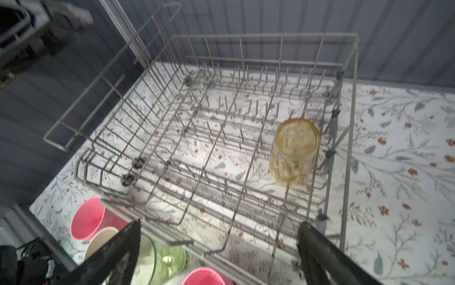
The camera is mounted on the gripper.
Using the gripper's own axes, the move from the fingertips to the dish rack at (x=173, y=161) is 141 millimetres to the left, 171 millimetres down and 324 millimetres forward.
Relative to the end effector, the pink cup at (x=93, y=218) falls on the left.
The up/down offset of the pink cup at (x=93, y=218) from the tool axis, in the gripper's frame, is 232 millimetres down.
